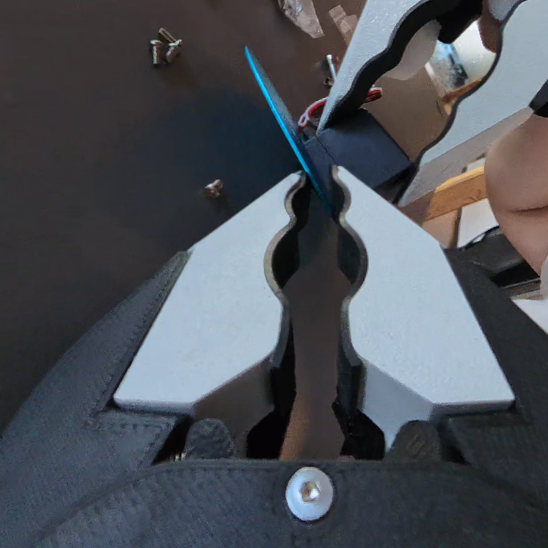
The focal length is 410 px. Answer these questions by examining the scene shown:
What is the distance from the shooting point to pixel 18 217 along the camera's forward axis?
11.0 centimetres

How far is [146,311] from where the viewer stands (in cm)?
8.6

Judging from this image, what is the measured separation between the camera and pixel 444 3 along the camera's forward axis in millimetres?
146

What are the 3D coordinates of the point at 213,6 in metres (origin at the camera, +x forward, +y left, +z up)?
(0.204, 0.032, 0.145)

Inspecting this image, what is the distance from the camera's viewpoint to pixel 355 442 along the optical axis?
19.2cm

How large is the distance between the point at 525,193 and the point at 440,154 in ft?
0.794

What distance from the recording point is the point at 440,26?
0.567ft

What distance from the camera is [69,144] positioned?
4.91 inches

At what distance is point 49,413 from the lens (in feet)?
0.237

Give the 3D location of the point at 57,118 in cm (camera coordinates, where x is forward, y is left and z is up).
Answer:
(12.4, 6.3, 4.7)

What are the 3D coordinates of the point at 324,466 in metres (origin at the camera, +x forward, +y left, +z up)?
(0.057, -0.007, -0.024)

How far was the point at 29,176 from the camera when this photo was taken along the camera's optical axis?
11.4 cm

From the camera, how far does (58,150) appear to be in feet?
0.398

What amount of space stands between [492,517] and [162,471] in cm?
4.1
